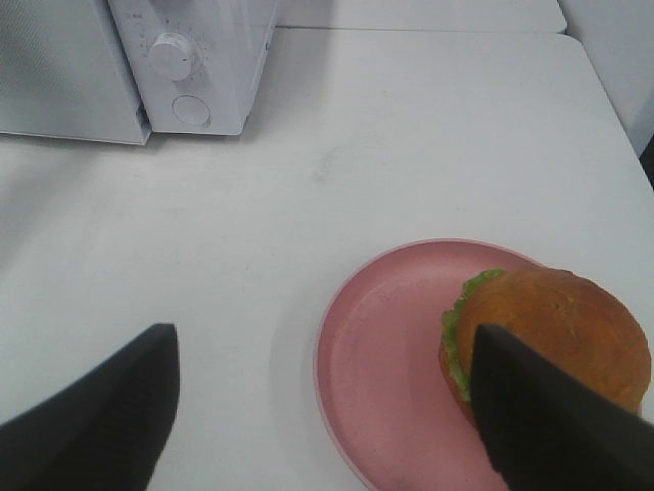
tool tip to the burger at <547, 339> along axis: 135 millimeters
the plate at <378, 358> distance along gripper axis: 207 millimeters
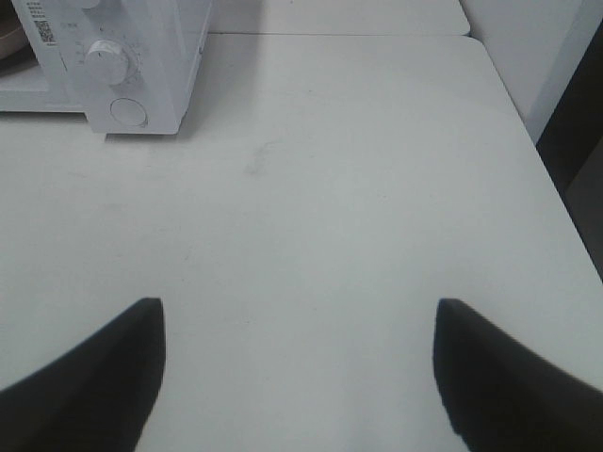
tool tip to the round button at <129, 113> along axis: 399 millimeters
